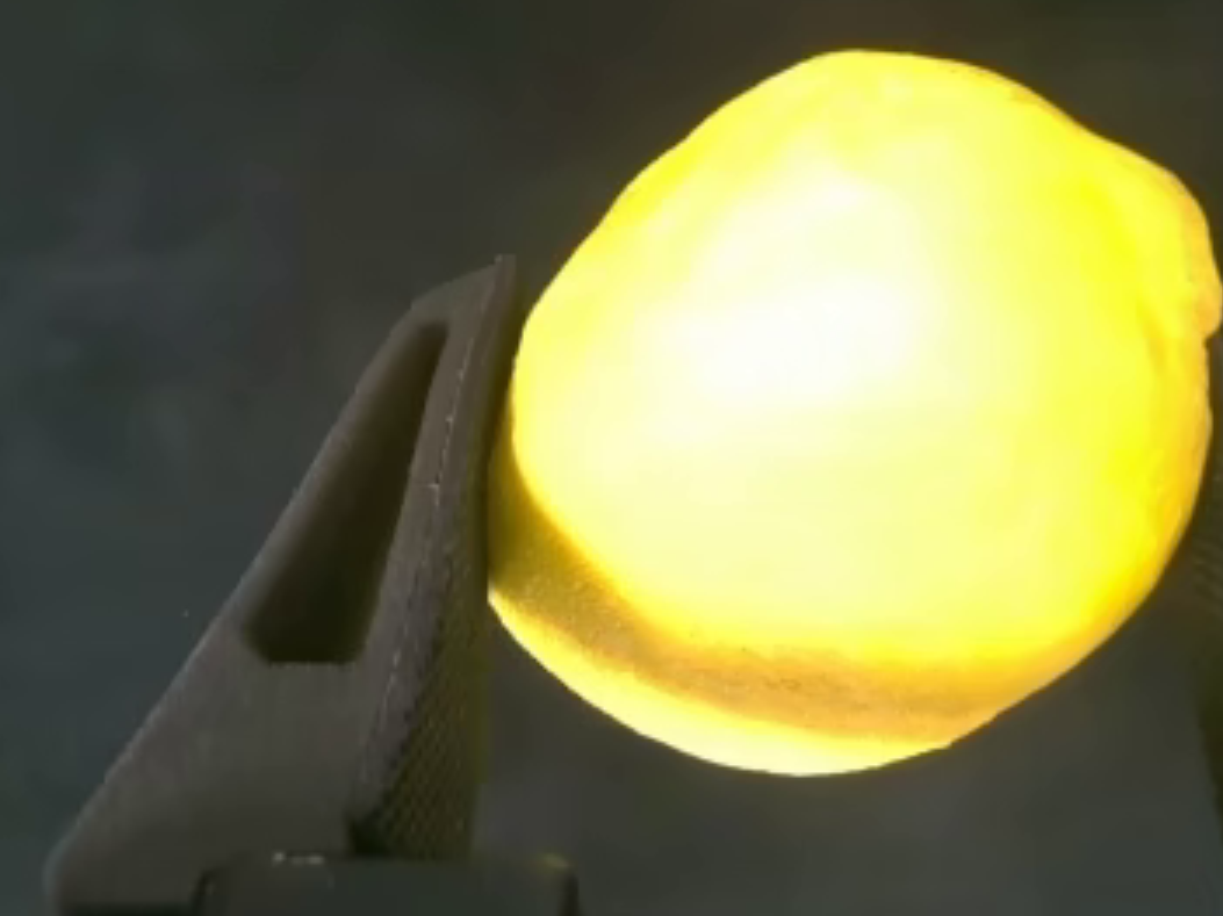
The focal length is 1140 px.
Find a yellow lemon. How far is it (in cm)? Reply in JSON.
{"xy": [858, 433], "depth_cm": 9.4}
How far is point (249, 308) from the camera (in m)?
0.237
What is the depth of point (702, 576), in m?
0.101
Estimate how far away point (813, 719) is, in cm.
10.9
